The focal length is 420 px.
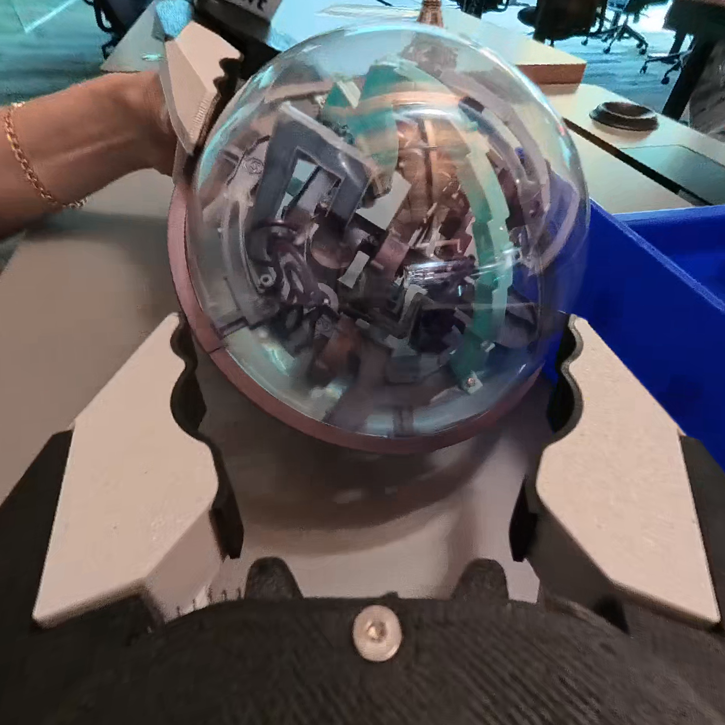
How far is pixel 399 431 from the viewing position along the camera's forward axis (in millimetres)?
128

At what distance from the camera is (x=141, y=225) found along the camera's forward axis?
13.06 inches

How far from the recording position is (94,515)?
0.229 feet

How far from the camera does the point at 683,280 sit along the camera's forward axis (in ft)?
0.427

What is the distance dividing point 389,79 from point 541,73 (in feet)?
2.395

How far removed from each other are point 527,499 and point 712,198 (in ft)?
1.616

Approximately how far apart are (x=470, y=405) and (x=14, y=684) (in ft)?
0.356

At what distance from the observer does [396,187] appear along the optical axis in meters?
0.111

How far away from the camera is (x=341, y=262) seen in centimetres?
11.5

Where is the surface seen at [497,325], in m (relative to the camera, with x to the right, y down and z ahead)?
(0.040, -0.011, 0.120)

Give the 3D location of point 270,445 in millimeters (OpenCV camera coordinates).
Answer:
(-43, 38, 204)

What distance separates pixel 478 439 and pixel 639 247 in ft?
0.359

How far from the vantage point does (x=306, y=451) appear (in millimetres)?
202

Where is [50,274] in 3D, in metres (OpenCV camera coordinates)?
(-0.208, -0.060, 0.287)

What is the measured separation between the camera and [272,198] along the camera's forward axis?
0.117 metres

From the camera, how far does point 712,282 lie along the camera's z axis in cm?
30.3
